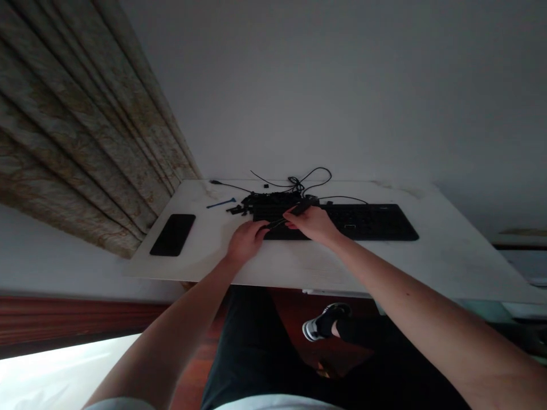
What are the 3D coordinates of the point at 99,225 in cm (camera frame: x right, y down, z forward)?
(-35.1, 5.4, 32.8)

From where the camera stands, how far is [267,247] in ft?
1.505

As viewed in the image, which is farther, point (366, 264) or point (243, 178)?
point (243, 178)

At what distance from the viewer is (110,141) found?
29.4cm

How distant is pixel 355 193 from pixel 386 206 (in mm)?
95

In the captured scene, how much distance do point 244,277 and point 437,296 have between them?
0.332 meters

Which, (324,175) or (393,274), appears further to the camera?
(324,175)

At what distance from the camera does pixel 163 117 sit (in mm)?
411

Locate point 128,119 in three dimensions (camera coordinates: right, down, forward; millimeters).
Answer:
(-299, -234, 337)

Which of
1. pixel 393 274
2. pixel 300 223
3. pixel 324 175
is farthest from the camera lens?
pixel 324 175

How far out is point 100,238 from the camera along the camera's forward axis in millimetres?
362

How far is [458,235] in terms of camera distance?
47.8 cm

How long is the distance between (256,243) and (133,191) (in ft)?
1.088

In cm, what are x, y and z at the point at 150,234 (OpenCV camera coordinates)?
(-34.5, 10.8, 46.8)

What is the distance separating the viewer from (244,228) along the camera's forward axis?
41.8cm

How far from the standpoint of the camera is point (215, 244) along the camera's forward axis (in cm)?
46.9

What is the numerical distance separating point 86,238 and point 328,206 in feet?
1.945

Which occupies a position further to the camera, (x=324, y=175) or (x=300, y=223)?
(x=324, y=175)

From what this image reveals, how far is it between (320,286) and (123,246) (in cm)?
50.0

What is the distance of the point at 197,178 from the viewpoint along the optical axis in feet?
2.093

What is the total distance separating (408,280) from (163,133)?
0.640 meters

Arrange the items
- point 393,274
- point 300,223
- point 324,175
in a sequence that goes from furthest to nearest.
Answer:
point 324,175 > point 300,223 > point 393,274

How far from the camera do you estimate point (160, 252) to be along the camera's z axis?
428 mm
